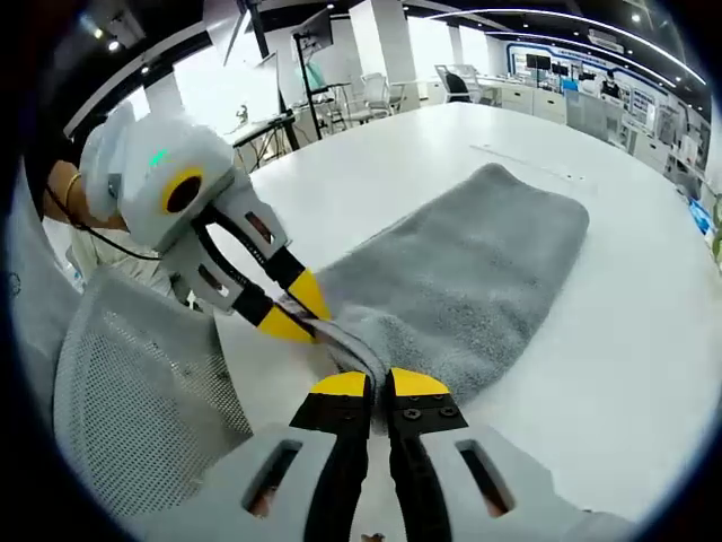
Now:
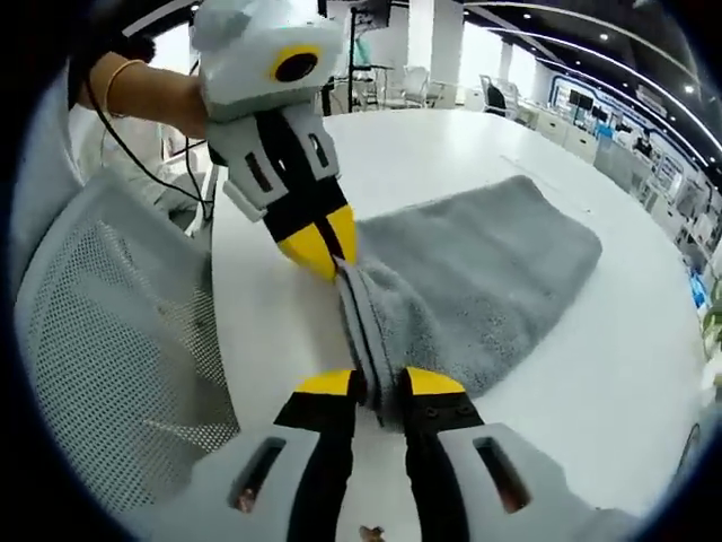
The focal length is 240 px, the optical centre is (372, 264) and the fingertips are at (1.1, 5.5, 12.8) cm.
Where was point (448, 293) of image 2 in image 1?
[428, 311]
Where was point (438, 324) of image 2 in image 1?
[423, 344]
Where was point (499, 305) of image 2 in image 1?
[481, 309]
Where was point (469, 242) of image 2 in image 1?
[443, 252]
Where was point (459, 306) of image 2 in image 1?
[441, 321]
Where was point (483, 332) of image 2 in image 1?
[468, 340]
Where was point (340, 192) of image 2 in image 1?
[294, 259]
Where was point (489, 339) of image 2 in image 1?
[475, 344]
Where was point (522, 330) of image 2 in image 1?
[511, 327]
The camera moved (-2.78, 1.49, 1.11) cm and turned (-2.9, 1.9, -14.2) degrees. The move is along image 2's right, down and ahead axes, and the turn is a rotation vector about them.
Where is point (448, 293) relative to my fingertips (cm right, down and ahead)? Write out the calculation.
Match in image 1: (428, 311)
Lens distortion: small
Corrected for the turn = (428, 311) rotated by (2.9, -1.9, 14.2) degrees = (408, 309)
Shift in x = 408 - 448 = -40 px
Pixels from centre = 408 - 372 = 36 px
Depth = (focal length * move right - pixels from centre * move ahead) / shift = (240 * (-2.78) - 36 * 1.11) / (-40) = (-667.2 - 39.96) / (-40) = -707.16 / (-40) = 17.7 cm
Right of the camera ≈ 5.8 cm
Down from the camera ≈ 2.2 cm
Offset = (right, down, depth) - fingertips = (5.8, 2.2, 17.7) - (1.1, 5.5, 12.8) = (4.7, -3.3, 4.9) cm
Would closing now pinch that exact spot? no
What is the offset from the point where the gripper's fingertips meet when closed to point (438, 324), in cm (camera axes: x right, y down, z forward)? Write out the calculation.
Match in image 1: (423, 344)
Lens distortion: small
Corrected for the turn = (423, 344) rotated by (2.9, -1.9, 14.2) degrees = (395, 339)
Shift in x = 395 - 438 = -43 px
Pixels from centre = 395 - 372 = 23 px
Depth = (focal length * move right - pixels from centre * move ahead) / shift = (240 * (-2.78) - 23 * 1.11) / (-43) = (-667.2 - 25.53) / (-43) = -692.73 / (-43) = 16.1 cm
Right of the camera ≈ 4.6 cm
Down from the camera ≈ 4.3 cm
Offset = (right, down, depth) - fingertips = (4.6, 4.3, 16.1) - (1.1, 5.5, 12.8) = (3.5, -1.2, 3.3) cm
Would closing now pinch that exact spot? no
